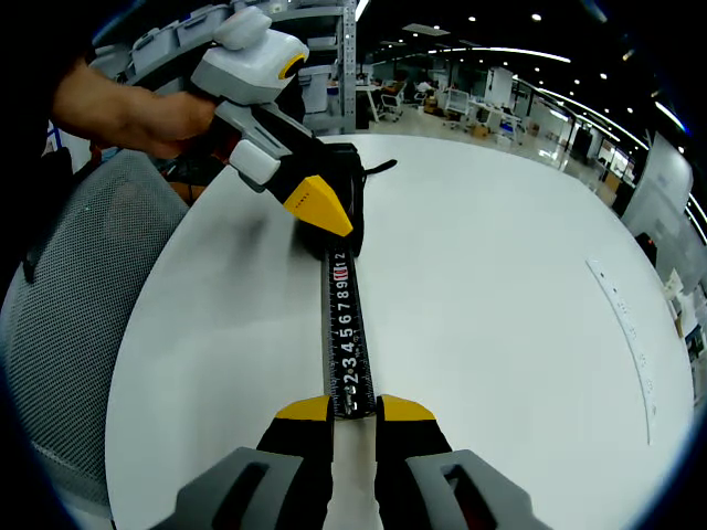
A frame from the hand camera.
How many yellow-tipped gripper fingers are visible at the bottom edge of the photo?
Two
Need depth of the spot at (299, 311) from the camera. Give it in millimeters.
The spot at (299, 311) lies at roughly 167 mm from the camera.
How far is the spot at (504, 161) from where the picture was taken, in millimeters?
The spot at (504, 161) sits 441 mm from the camera.
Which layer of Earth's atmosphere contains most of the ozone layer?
The stratosphere
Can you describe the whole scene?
A black measuring tape with white numbers is stretched across a white tabletop, with gripper fingers at its near end and a yellow-tipped device held by a person at the far end. A white strip with markings lies on the right side of the table. Behind it is an open, office-like room with a dark ceiling, bright lights, desks and shelves of grey bins.
In this image, which is closer: the tape measure seen at (348, 177) or the spot seen at (341, 332)?
Of the tape measure seen at (348, 177) and the spot seen at (341, 332), the camera is closer to the spot seen at (341, 332).
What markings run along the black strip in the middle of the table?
White numbers and graduation lines
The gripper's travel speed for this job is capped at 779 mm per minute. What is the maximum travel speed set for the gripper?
779 mm per minute
The spot at (362, 288) is how far from the camera, in millimeters?
Seen from the camera, the spot at (362, 288) lies at a depth of 182 mm.
